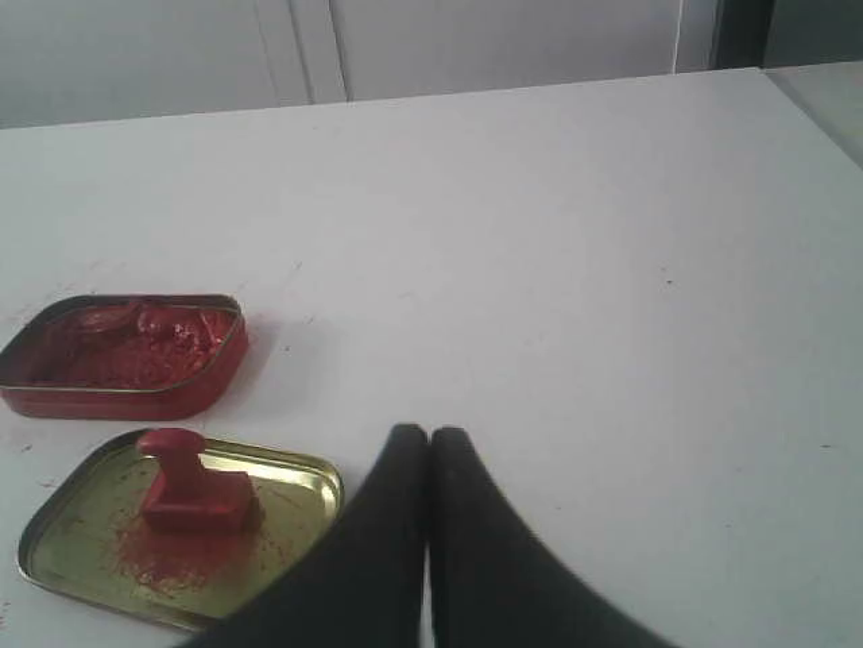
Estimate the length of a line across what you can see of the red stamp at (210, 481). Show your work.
True span: about 4.2 cm
Opposite edges: (153, 481), (250, 481)
Apparent span = 250 - 153 = 97 px
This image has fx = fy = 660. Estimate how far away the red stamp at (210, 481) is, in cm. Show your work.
Depth = focal length * true span / apparent span = 660 * 4.2 / 97 = 28.6 cm
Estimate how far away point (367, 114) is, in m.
0.629
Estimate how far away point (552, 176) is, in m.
0.502
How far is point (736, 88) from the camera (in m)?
0.586
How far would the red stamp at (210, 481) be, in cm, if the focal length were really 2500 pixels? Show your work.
Depth = focal length * true span / apparent span = 2500 * 4.2 / 97 = 108.2 cm
